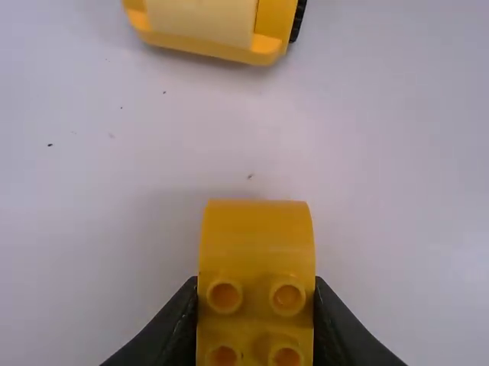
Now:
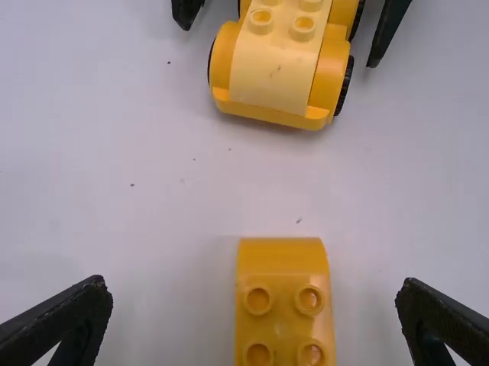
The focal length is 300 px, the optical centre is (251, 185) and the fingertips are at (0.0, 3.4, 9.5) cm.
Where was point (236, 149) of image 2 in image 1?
[170, 90]
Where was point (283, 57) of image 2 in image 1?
out of view
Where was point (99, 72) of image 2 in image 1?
out of view
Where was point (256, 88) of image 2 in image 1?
[182, 14]
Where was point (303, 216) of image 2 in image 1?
[256, 169]
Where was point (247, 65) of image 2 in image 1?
out of view
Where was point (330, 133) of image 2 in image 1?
[286, 63]
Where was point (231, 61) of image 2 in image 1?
out of view
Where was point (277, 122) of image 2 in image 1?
[217, 56]
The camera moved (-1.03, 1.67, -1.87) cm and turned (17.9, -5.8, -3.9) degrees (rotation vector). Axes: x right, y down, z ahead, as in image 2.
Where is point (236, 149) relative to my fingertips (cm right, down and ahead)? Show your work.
Same point in image 1: (170, 90)
Lens distortion: small
Without the rotation = (170, 90) rotated by (-17.9, 5.8, 3.9) degrees = (208, 184)
Disparity in y = 184 - 149 = 35 px
Pixels from centre = 184 - 185 = -1 px
Depth = (focal length × move down - pixels from centre × move ahead) / disparity = (300 × 1.67 - (-1) × (-1.87)) / 35 = (501 - 1.87) / 35 = 499.13 / 35 = 14.3 cm
Right of the camera = (x - centre x) × depth / focal length = (236 - 251) × 14.3 / 300 = -0.7 cm
Down from the camera = (y - centre y) × depth / focal length = (149 - 185) × 14.3 / 300 = -1.7 cm
Offset = (right, down, depth) - fingertips = (-0.7, -1.7, 14.3) - (0.0, 3.4, 9.5) = (-0.7, -5.1, 4.8) cm
Between the fingers? no
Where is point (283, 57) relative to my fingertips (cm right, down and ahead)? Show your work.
Same point in image 1: out of view, so can't triangulate
Depth ≈ 11.4 cm
Right of the camera = (x - centre x) × depth / focal length = (283 - 251) × 11.4 / 300 = 1.2 cm
Down from the camera = (y - centre y) × depth / focal length = (57 - 185) × 11.4 / 300 = -4.9 cm
Offset = (right, down, depth) - fingertips = (1.2, -4.9, 11.4) - (0.0, 3.4, 9.5) = (1.2, -8.3, 1.9) cm
Between the fingers? no
